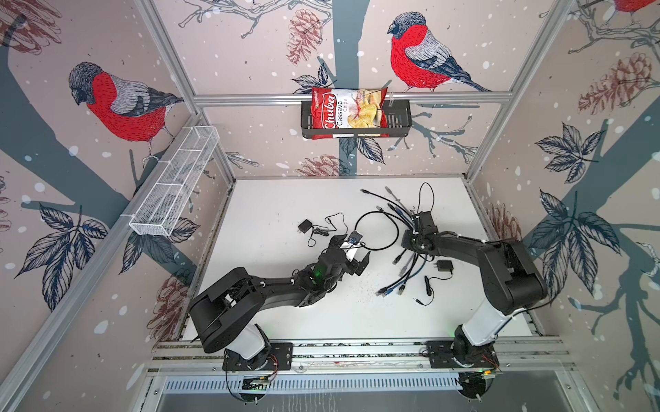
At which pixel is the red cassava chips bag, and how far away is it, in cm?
(331, 107), 90.9 cm
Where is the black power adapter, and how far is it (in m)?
(305, 226), 1.040 m
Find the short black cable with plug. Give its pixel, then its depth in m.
(429, 290), 0.865 m
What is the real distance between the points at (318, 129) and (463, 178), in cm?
80.9
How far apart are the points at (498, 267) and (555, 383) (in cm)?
54.0
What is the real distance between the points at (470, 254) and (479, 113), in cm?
71.4
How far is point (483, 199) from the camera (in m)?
1.190
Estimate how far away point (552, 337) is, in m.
0.800
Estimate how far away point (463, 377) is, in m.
0.712
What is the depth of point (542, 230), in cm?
83.7
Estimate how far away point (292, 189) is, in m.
1.237
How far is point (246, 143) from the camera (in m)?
1.140
